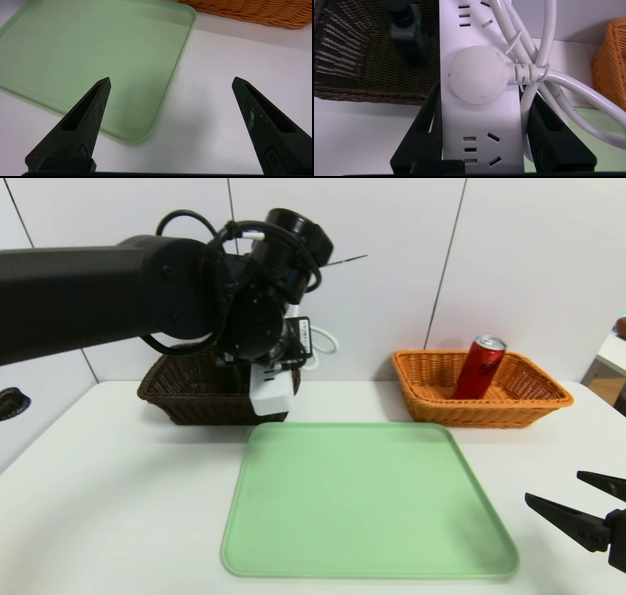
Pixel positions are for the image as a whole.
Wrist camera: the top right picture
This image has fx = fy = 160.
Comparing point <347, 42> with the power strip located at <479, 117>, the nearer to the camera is the power strip located at <479, 117>.
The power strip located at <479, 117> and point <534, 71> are 4 centimetres apart.
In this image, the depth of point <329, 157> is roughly 28 centimetres.
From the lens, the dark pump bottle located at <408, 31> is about 24 centimetres away.
